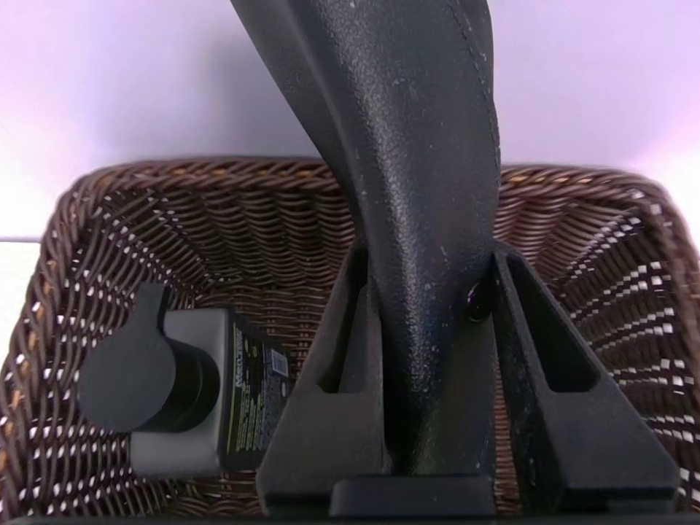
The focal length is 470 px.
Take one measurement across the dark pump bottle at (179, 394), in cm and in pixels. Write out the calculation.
Actual size: about 6.6 cm
Edges: (145, 476), (216, 309)
Apparent size = sqrt((216 - 145)^2 + (476 - 309)^2) = 181 px
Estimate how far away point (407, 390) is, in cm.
10.0
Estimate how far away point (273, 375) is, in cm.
23.2
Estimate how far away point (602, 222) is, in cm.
24.2
